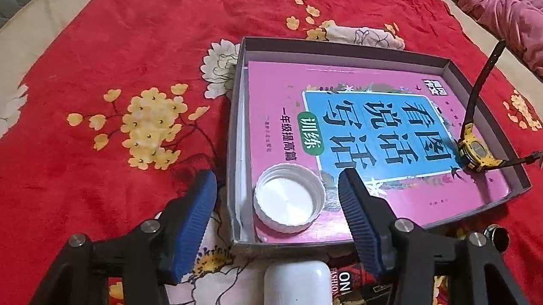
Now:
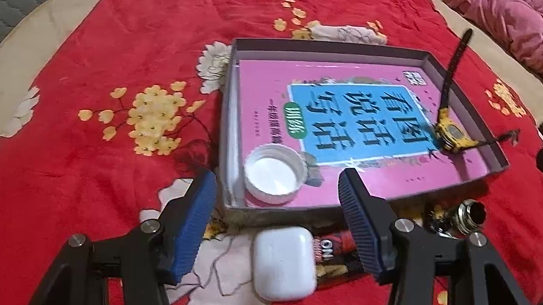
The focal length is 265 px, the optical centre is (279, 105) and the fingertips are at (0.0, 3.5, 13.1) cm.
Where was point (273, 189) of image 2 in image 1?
[287, 218]
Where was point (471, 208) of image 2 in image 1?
[495, 234]
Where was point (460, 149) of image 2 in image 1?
[484, 168]
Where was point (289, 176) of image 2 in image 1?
[305, 201]
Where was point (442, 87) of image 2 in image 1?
[468, 99]
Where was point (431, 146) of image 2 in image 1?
[454, 165]
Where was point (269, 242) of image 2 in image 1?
[282, 277]
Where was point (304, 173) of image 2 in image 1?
[322, 197]
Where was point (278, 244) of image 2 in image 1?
[292, 280]
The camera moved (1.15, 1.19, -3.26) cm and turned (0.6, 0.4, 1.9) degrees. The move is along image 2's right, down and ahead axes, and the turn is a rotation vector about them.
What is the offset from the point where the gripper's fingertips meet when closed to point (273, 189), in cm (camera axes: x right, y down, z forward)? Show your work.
Same point in image 1: (287, 218)
Lens distortion: too large to triangulate
Depth ≈ 20.5 cm
Right of the camera ≈ -0.5 cm
Down from the camera ≈ 6.8 cm
From the fingertips = (right, down, depth) - fingertips = (-0.5, 6.8, 20.5) - (0.0, 3.5, 13.1) = (-0.5, 3.3, 7.4) cm
Between the fingers? no
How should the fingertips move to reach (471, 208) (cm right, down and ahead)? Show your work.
Same point in image 1: (495, 234)
Lens distortion: too large to triangulate
Depth ≈ 18.2 cm
Right of the camera ≈ 17.6 cm
Down from the camera ≈ 9.5 cm
From the fingertips = (right, down, depth) - fingertips = (17.6, 9.5, 18.2) - (0.0, 3.5, 13.1) = (17.6, 6.0, 5.1) cm
Between the fingers? no
